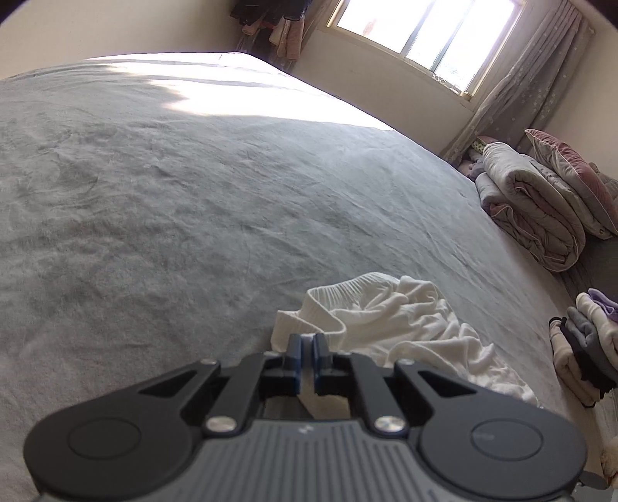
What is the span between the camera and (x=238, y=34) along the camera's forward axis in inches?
71.96

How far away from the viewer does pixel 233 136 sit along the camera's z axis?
0.437 m

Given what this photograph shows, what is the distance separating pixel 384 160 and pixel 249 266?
609 mm

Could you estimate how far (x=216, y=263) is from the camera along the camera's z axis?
237mm

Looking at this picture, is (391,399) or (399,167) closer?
(391,399)

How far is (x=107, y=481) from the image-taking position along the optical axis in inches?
1.38

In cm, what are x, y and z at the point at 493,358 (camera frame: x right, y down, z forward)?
(24.8, 11.3, 30.8)

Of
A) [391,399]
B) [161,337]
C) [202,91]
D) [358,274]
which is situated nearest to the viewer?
[391,399]

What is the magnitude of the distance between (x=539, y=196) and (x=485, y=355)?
0.903 meters

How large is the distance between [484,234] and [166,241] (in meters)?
0.770

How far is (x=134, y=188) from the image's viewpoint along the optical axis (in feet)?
0.834

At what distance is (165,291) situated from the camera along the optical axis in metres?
0.196

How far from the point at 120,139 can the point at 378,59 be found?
2.416 m

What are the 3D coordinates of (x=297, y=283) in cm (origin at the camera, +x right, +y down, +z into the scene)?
(-0.7, 1.0, 26.2)

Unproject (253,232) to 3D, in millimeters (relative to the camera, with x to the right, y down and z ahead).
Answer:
(-52, -40, 288)

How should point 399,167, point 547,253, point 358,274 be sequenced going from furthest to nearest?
1. point 547,253
2. point 399,167
3. point 358,274

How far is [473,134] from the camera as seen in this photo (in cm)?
181.9

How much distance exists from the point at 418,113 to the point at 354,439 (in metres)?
2.600

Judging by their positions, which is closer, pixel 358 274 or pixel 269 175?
pixel 358 274

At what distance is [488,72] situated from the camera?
161.1 cm

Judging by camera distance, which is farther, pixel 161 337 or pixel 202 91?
pixel 202 91

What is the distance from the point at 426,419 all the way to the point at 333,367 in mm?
45

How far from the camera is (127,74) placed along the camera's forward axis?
520mm
